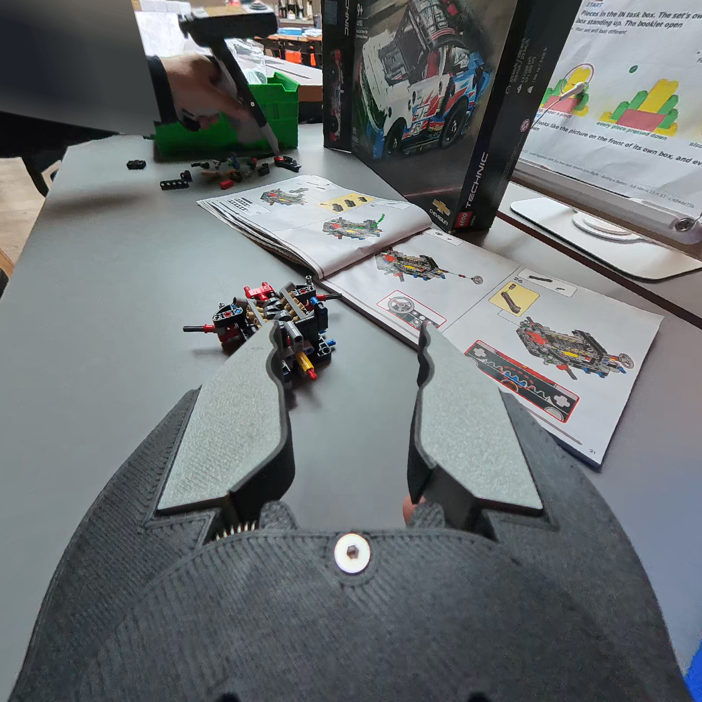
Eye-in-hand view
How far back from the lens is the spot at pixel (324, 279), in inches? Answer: 11.9 in or so.
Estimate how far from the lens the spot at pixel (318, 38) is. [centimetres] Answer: Approximately 302.2 cm.
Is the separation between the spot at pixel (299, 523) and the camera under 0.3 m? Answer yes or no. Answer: yes
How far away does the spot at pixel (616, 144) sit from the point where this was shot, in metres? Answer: Maybe 0.302 m.
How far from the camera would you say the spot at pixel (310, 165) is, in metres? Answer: I'd say 0.558 m.
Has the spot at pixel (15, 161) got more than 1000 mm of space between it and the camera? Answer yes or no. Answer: yes
